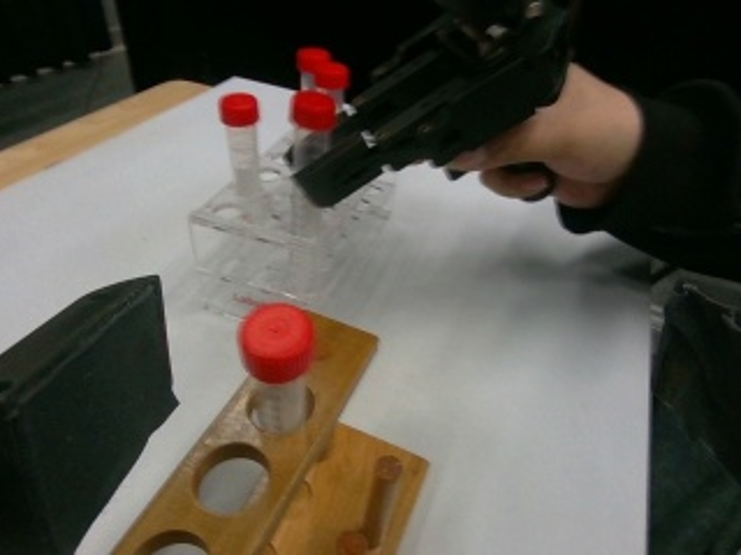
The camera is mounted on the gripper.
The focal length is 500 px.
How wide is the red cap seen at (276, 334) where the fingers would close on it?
20 mm
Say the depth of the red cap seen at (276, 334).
136 mm
